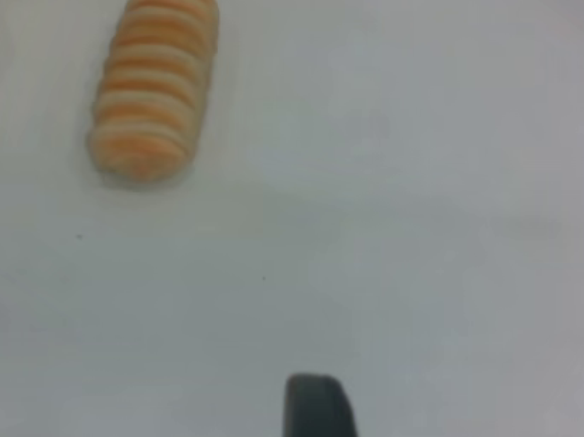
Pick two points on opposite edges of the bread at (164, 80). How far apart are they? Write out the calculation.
Physical size ≈ 6.2 cm
Edges: (105, 66), (206, 90)
Apparent size = √((206 − 105)² + (90 − 66)²) = 104 px
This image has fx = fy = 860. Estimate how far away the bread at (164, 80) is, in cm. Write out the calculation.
Depth = focal length × physical size / apparent size = 860 × 6.2 / 104 = 51.3 cm
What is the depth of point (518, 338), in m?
0.473
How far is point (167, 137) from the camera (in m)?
0.480
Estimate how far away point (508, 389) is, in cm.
45.7
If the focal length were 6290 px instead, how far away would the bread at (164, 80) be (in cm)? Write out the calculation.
Depth = focal length × physical size / apparent size = 6290 × 6.2 / 104 = 375.0 cm
